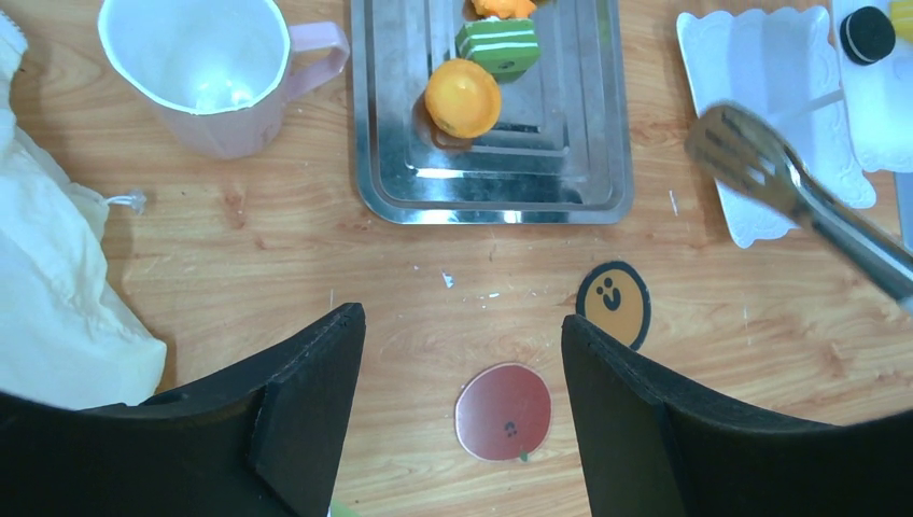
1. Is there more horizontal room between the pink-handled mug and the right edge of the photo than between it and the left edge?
yes
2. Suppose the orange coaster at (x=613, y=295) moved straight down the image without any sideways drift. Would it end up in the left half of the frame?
no
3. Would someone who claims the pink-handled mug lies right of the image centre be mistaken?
yes
